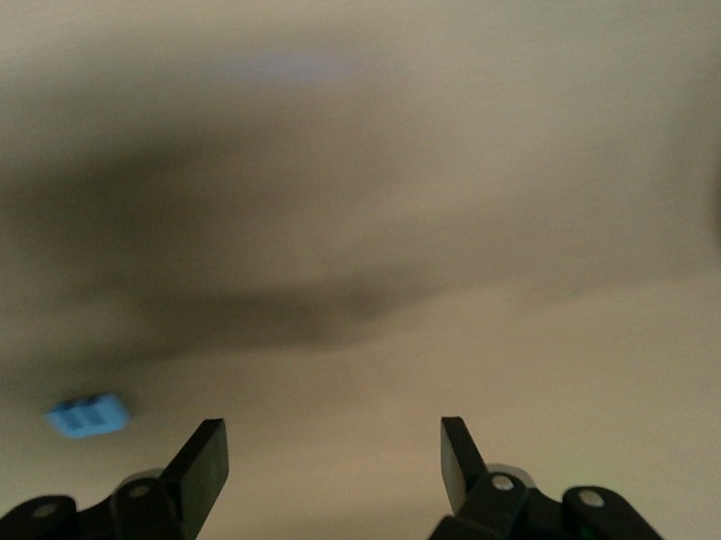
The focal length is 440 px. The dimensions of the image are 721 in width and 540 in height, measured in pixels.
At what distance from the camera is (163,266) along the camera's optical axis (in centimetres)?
20.8

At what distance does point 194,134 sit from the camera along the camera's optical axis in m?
0.18

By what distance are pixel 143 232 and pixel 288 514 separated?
0.24 meters

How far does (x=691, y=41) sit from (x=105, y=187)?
24.4 cm

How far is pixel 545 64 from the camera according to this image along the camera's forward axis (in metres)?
0.17

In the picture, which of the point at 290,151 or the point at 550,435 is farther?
the point at 550,435

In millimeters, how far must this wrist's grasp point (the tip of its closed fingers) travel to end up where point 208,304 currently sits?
97

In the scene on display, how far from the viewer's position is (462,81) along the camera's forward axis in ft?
0.56

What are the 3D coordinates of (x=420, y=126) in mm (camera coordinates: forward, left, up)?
(179, -24, 60)

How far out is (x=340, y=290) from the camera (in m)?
0.22

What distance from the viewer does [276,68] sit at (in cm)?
16.6

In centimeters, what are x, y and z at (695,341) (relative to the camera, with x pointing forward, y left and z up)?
(24.7, -19.0, -4.0)

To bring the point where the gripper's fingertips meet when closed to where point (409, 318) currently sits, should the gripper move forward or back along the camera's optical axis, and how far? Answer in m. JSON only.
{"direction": "forward", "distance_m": 0.066}

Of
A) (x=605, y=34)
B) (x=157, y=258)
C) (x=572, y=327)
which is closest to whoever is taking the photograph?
(x=605, y=34)

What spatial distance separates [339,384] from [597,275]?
5.93 inches

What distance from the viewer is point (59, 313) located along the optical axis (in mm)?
219

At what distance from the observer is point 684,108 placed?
0.18 metres

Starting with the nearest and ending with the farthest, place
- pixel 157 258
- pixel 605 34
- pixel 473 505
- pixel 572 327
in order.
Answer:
pixel 473 505 → pixel 605 34 → pixel 157 258 → pixel 572 327

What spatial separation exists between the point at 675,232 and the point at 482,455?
18.0 centimetres

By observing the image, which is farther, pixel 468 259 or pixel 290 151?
pixel 468 259

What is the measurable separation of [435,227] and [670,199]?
11.0 cm

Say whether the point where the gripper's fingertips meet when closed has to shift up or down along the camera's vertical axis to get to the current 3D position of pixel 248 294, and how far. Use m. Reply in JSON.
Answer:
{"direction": "up", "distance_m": 0.049}

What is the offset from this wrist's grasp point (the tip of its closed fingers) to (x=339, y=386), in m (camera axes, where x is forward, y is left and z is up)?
(0.090, 0.003, -0.007)

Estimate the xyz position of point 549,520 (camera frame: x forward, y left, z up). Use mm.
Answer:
(101, -43, -58)

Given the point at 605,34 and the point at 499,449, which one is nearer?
the point at 605,34

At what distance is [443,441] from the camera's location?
0.469ft

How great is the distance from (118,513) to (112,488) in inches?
9.62
